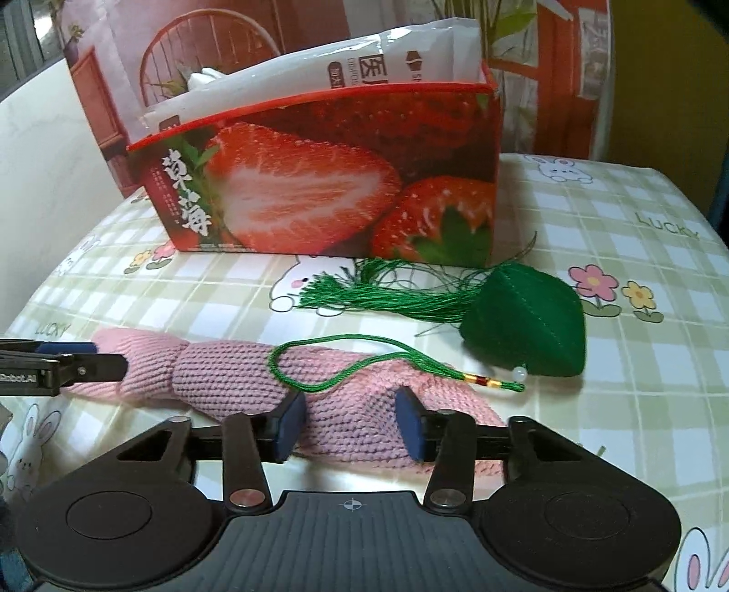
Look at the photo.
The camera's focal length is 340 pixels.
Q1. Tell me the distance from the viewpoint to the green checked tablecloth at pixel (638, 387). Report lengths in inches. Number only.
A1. 5.6

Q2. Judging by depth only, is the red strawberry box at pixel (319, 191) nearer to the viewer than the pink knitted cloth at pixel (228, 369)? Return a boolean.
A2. False

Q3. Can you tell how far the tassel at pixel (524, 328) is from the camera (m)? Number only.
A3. 0.143

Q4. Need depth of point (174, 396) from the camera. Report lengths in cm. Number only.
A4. 17.9

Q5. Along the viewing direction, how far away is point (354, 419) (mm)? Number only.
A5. 144

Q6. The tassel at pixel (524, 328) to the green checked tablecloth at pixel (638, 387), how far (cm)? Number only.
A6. 9.4

